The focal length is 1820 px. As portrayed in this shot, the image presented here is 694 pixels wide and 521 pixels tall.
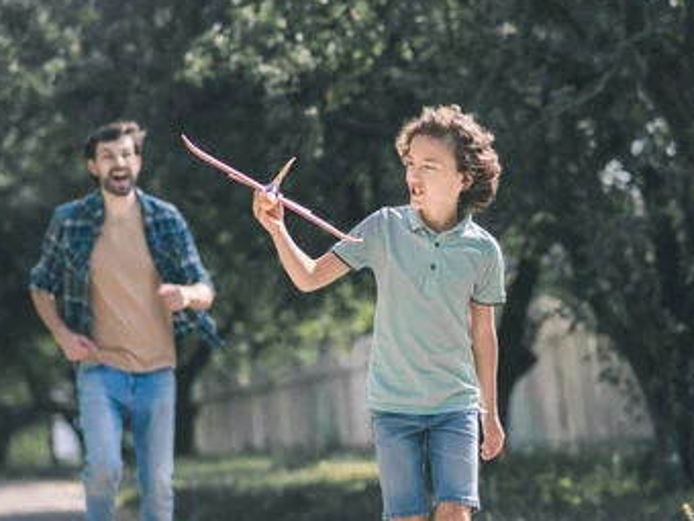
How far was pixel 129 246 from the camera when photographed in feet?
28.0

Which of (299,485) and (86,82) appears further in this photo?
(299,485)

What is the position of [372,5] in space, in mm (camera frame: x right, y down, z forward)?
(166, -1657, 11859)

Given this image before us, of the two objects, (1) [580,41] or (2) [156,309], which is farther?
(1) [580,41]

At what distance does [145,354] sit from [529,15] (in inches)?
179

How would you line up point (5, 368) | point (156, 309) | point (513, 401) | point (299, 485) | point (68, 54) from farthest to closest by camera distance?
1. point (5, 368)
2. point (513, 401)
3. point (299, 485)
4. point (68, 54)
5. point (156, 309)

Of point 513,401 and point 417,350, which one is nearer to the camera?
point 417,350

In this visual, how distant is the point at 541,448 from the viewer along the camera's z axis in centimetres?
1920

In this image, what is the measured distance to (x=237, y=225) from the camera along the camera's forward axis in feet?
53.2

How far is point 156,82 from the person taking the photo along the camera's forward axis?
14284 millimetres

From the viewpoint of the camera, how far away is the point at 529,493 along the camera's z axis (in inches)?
527

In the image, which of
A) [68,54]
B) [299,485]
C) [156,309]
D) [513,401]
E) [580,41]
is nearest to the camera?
[156,309]

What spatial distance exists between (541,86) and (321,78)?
2345mm

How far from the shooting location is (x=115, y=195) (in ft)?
28.1

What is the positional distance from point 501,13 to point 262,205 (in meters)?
5.84

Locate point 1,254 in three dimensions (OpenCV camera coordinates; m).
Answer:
(-5.03, -0.09, 26.60)

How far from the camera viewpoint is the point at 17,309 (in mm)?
28353

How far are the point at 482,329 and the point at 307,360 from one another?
2783cm

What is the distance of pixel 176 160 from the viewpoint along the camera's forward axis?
14722 millimetres

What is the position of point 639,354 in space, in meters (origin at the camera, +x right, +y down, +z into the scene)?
(2.24, 0.72, 13.88)

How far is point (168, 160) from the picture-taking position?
1458 cm

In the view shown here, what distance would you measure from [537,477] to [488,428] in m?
9.62

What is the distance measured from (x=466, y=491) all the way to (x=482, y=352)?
46cm
